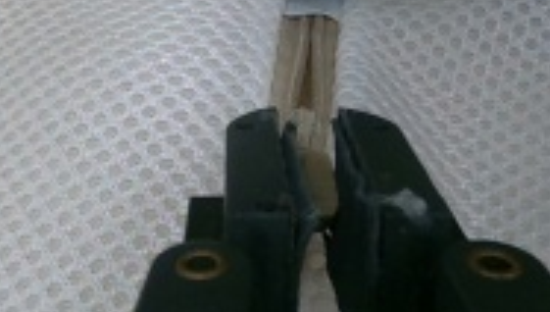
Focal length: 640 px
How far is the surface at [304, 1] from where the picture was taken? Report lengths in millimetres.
150 millimetres
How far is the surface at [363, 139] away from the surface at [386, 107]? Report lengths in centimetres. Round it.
5 centimetres
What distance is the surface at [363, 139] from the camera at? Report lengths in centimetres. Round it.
9 centimetres
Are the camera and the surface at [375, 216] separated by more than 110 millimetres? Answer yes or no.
No
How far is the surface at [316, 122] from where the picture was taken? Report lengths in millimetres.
132 millimetres
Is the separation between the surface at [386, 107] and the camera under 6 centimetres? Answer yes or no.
No
